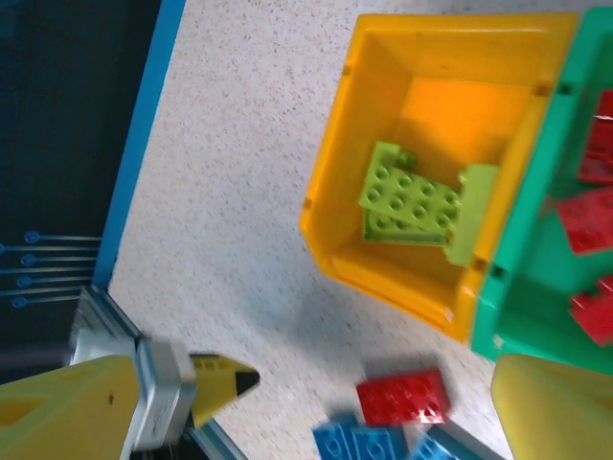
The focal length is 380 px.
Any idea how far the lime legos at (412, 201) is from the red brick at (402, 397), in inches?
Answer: 6 inches.
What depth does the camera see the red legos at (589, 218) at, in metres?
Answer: 0.20 metres.
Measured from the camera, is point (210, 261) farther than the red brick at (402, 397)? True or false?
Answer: True.
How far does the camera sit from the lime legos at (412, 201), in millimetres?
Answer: 252 millimetres.
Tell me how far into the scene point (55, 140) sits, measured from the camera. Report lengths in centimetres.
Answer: 51 centimetres.
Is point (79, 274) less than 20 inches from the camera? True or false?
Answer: False.
